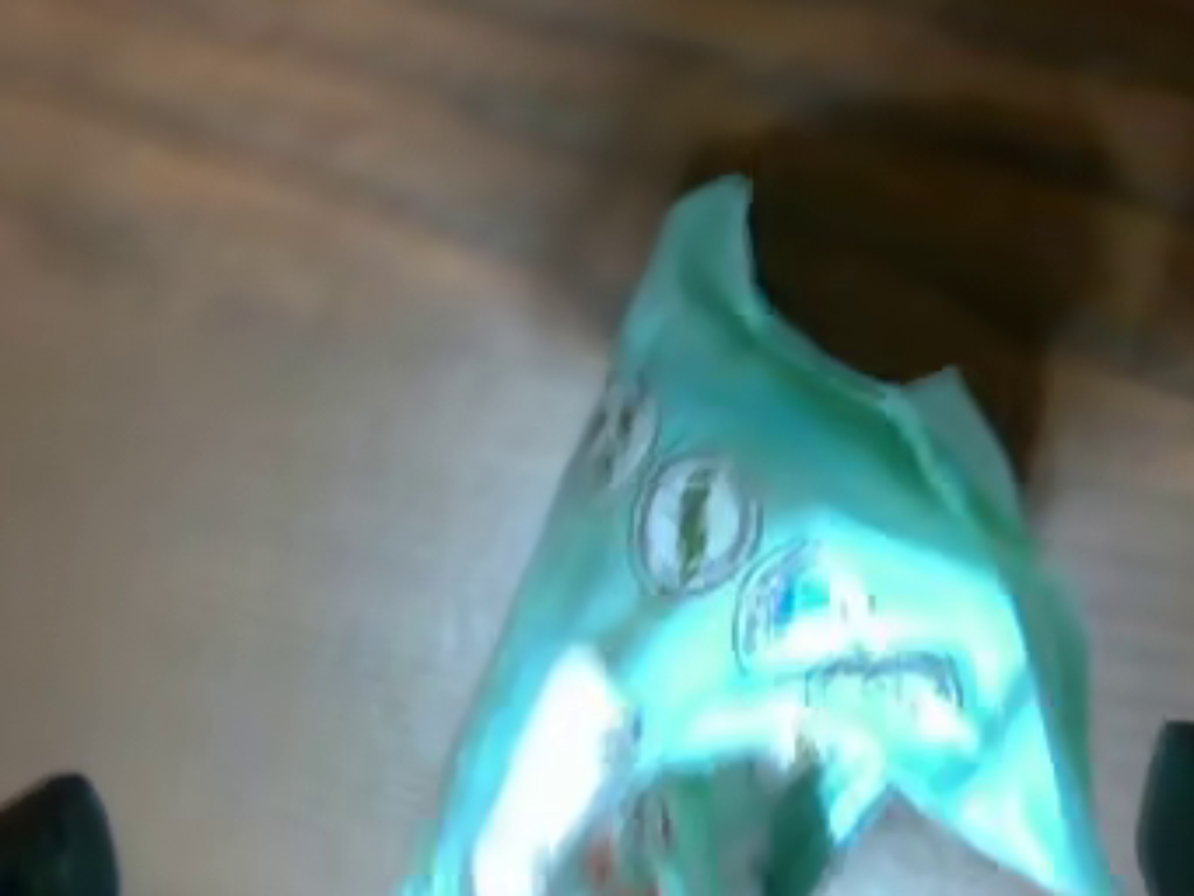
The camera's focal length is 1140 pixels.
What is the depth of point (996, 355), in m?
0.13
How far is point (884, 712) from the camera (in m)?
0.10
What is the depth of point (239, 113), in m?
0.14
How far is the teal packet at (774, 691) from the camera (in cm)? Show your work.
Real size ≈ 5.5 cm
Endpoints: (519, 589), (1091, 819)
Size in pixels = sqrt((1091 - 519)^2 + (819 - 589)^2) = 617 px
Depth = focal length * real size / size in pixels = 1140 * 5.5 / 617 = 10.2 cm
